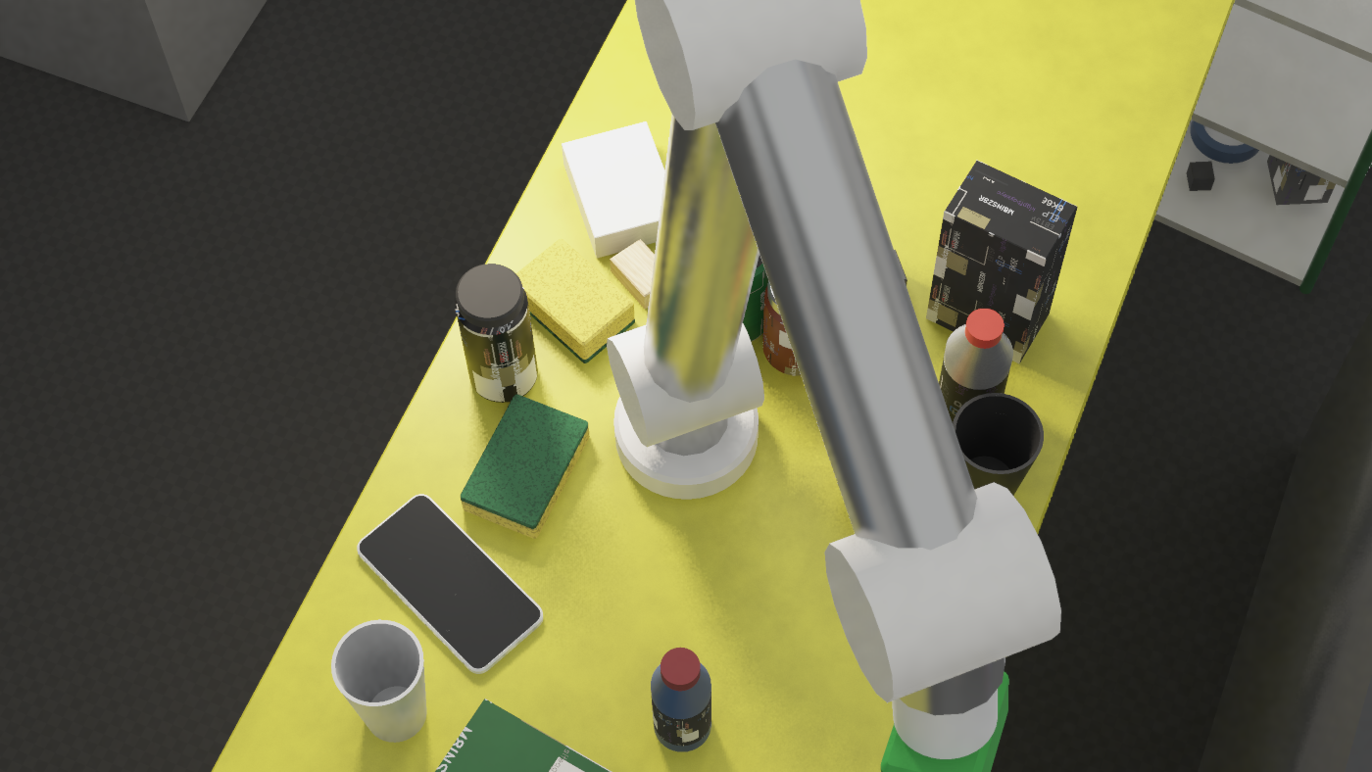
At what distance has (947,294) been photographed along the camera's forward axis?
1.85m

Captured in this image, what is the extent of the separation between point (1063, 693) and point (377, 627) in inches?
49.27

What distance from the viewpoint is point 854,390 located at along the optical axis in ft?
3.82

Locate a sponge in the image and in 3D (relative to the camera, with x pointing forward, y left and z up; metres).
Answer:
(525, 465), at (1.809, 0.135, -0.067)

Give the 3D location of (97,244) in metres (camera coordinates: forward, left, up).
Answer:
(3.006, 0.822, 0.198)

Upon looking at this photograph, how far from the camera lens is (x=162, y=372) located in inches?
114.40

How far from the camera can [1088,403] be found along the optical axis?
2867 millimetres

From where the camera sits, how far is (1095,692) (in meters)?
2.67

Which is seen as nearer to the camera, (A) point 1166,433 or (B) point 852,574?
(B) point 852,574

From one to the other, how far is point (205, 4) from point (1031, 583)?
2.15 meters

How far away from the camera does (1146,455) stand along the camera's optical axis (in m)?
2.83

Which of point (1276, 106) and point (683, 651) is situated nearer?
point (683, 651)

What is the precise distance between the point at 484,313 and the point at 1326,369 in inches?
60.32

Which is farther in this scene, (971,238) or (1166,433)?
(1166,433)

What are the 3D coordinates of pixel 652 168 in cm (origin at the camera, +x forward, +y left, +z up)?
(194.3, 3.1, 19.7)

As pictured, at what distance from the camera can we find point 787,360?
1849mm

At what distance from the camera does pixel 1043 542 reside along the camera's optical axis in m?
2.77

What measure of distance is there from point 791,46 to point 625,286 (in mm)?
784
